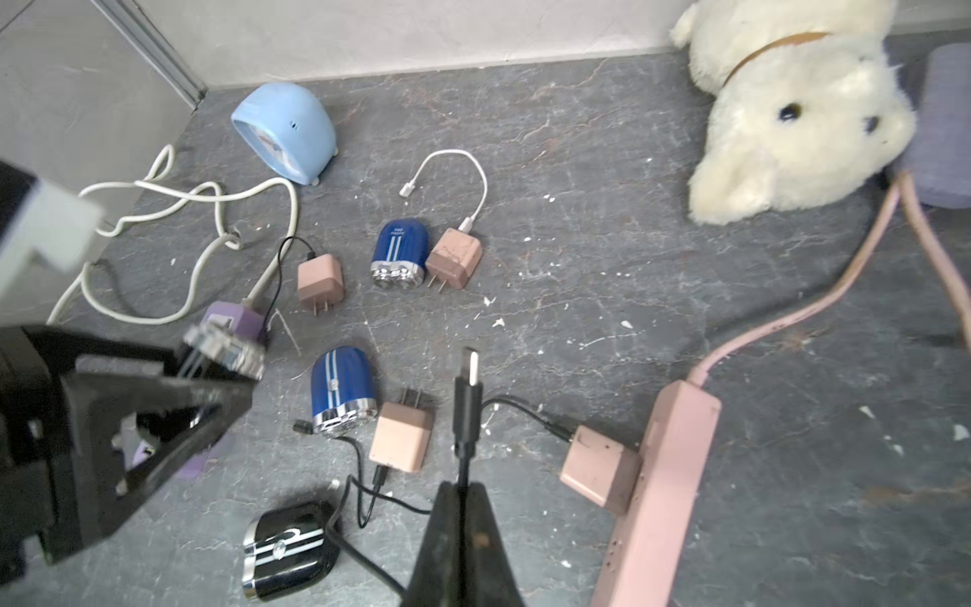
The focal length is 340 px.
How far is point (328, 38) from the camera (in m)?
0.507
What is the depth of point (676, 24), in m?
0.387
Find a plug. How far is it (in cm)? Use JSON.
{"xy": [399, 443], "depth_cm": 27.2}
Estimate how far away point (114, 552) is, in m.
0.310
